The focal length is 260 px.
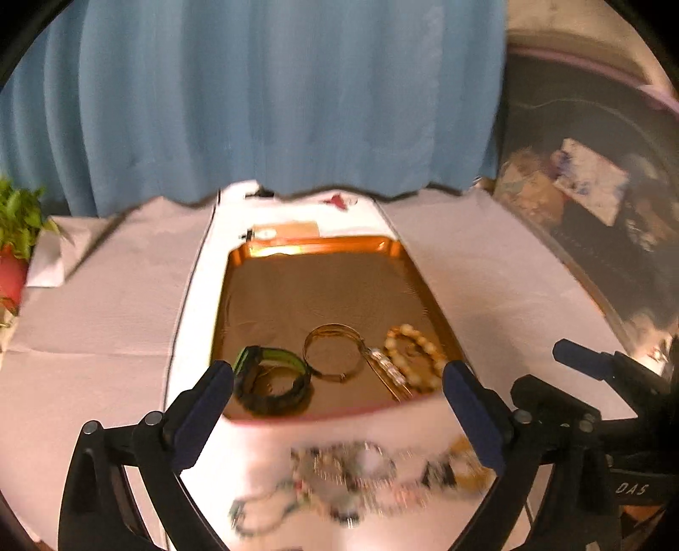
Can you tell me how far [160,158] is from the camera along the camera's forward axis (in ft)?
1.316

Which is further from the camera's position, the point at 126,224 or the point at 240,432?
the point at 126,224

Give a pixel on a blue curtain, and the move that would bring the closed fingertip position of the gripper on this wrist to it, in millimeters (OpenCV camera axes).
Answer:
(255, 106), offset (-151, -367, 248)

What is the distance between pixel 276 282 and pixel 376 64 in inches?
15.64

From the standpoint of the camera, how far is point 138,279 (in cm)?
32.8

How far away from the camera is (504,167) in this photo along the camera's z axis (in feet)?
1.714

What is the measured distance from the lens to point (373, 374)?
248 millimetres

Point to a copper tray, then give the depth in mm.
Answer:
(314, 246), 387 mm

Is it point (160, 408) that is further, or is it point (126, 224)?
point (126, 224)

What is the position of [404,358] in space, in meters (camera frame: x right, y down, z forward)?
(0.067, 0.071, 0.250)

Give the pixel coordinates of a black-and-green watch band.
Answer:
(272, 382)

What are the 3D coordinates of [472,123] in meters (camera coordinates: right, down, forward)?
(0.286, -0.347, 0.420)

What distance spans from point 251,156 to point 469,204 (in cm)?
50.4

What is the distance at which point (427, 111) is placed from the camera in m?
0.379

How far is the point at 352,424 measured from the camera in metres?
0.209

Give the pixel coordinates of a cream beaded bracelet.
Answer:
(418, 356)

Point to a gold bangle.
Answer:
(333, 354)

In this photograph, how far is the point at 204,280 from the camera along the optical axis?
33.2cm

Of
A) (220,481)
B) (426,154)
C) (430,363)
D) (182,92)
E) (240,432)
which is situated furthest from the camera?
(426,154)

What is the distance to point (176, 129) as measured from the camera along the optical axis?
348 millimetres

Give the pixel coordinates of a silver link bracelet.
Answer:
(388, 373)

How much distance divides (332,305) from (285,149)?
293 millimetres

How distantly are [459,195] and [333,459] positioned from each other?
625 millimetres
